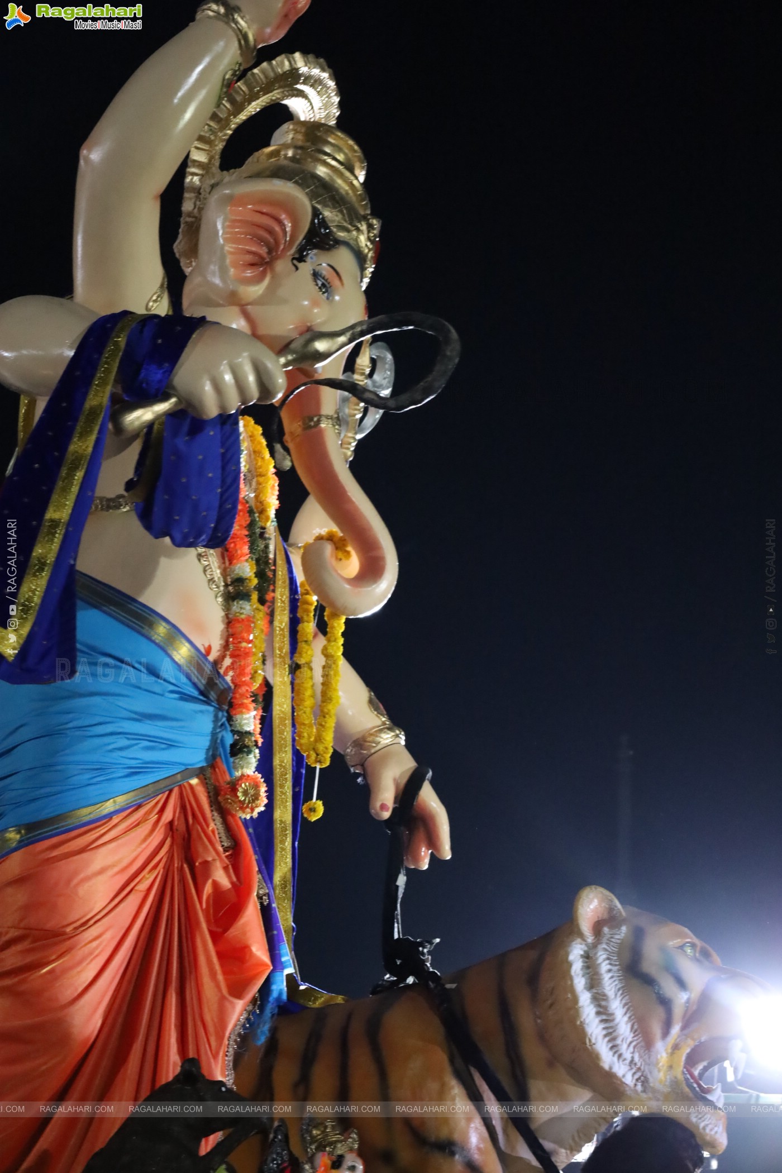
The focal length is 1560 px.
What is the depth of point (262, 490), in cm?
480.0
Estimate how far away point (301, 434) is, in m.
4.88
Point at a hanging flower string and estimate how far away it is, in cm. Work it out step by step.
Pixel: (250, 628)
Endpoints: (243, 814), (253, 424)
Size in the image = √((253 - 243)² + (814 - 424)²) = 390 px
True size ≈ 115.8 cm
Depth = focal length · true size / size in the image = 1560 · 115.8 / 390 = 463.2 cm
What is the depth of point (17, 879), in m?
3.95
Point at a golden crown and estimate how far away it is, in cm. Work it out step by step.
Pixel: (287, 154)
Endpoints: (212, 114), (379, 222)
Size in the image = √((379 - 212)² + (222 - 114)²) = 199 px
True size ≈ 61.1 cm
Depth = focal length · true size / size in the image = 1560 · 61.1 / 199 = 479.0 cm
